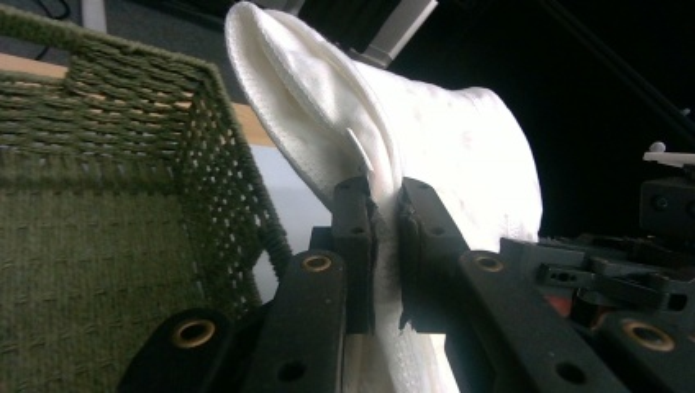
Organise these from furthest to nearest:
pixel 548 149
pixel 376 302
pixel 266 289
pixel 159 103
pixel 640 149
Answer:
pixel 548 149
pixel 640 149
pixel 266 289
pixel 159 103
pixel 376 302

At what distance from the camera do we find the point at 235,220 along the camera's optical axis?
0.25 m

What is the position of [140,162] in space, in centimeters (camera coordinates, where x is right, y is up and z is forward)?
(-18.4, 3.0, 31.4)

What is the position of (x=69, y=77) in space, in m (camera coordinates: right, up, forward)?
(-0.186, 0.080, 0.236)

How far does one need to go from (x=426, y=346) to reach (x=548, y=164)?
4.068ft

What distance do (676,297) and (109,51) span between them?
0.34 meters

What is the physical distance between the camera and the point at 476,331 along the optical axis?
0.203 ft

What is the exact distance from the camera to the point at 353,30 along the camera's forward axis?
2471 mm

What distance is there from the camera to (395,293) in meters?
0.09

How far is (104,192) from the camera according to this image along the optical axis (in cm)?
28.0

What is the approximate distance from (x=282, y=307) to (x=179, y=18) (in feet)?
6.41

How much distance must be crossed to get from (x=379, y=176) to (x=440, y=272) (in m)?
0.04

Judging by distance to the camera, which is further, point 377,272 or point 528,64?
point 528,64

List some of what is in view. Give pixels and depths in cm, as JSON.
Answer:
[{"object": "basket", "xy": [99, 197], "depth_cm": 27.7}, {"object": "white cloth", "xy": [426, 148], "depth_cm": 15.6}]

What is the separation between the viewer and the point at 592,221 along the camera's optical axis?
1.07 m

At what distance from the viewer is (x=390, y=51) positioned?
9.219ft

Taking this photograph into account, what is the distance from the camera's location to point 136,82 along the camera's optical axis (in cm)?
25.7

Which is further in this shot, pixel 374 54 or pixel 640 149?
pixel 374 54
